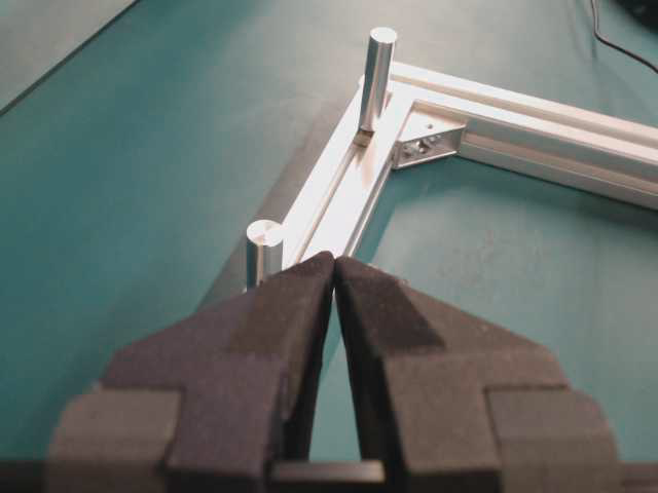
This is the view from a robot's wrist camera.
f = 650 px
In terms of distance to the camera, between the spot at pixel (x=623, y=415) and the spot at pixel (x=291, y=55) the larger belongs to the spot at pixel (x=291, y=55).
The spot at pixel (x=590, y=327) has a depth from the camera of 28.6 cm.
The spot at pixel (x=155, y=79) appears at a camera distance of 39.2 cm.
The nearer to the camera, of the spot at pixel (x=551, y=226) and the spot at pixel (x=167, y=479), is the spot at pixel (x=167, y=479).
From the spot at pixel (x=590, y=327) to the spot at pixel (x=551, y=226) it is 6.2 cm.
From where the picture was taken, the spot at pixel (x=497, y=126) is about 34.6 cm away.
